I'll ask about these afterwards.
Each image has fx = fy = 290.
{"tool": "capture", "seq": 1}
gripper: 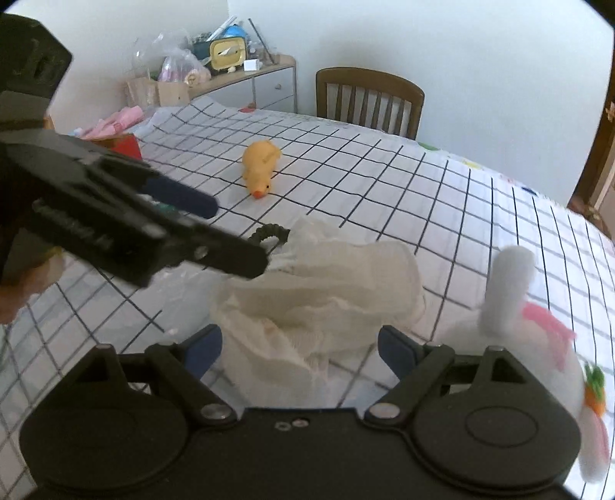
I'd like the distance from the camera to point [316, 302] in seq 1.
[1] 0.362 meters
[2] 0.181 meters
[2] 0.181 meters
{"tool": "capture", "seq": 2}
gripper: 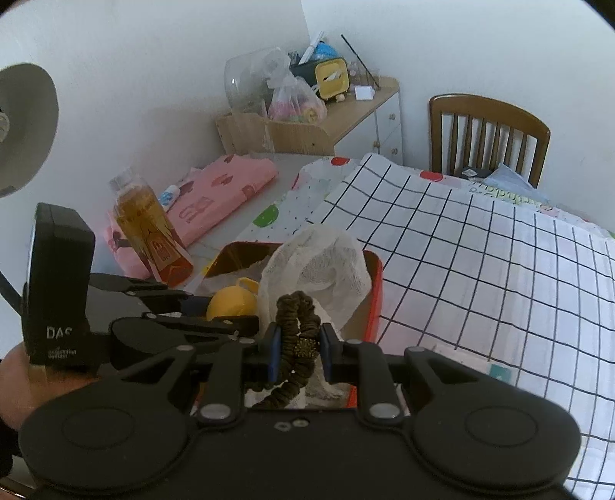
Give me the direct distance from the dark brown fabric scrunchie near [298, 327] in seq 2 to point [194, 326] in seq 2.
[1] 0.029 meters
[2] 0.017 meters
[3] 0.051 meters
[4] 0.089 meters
[4] 0.089 meters
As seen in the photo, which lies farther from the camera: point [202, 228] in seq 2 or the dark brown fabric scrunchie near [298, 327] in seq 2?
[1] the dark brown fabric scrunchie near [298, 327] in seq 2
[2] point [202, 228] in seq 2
[2] point [202, 228] in seq 2
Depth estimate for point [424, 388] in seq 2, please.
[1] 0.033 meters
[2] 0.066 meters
[2] 0.066 meters
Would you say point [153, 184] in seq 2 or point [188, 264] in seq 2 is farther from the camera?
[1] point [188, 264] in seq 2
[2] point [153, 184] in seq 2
[2] point [153, 184] in seq 2
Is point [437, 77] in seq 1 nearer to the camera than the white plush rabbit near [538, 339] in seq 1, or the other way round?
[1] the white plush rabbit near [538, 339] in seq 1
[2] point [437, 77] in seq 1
[1] the white plush rabbit near [538, 339] in seq 1
